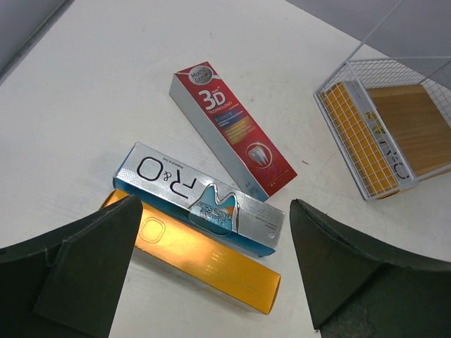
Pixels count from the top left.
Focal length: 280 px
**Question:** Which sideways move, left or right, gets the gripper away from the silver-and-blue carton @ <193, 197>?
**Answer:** right

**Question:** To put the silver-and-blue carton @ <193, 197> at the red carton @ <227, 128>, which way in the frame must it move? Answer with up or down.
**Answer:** up

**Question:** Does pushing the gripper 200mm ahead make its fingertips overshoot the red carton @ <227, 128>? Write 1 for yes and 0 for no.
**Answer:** 1

